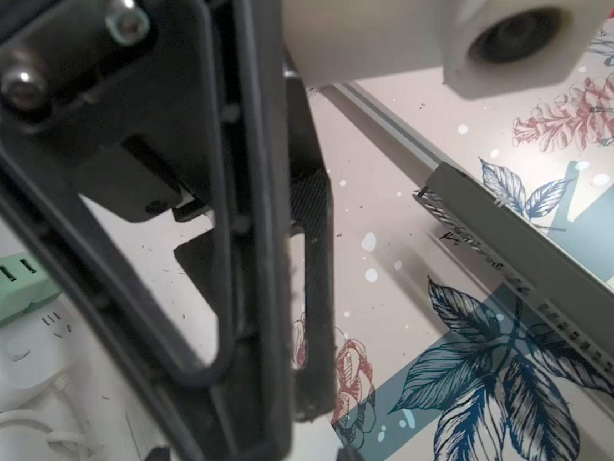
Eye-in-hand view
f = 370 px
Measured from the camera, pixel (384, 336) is 68.6 cm away.
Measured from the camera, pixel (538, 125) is 68.9 cm away.
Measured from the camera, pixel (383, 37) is 11.1 cm away.
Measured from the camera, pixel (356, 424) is 65.7 cm away.
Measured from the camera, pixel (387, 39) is 11.2 cm away.
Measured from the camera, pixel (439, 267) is 68.7 cm away.
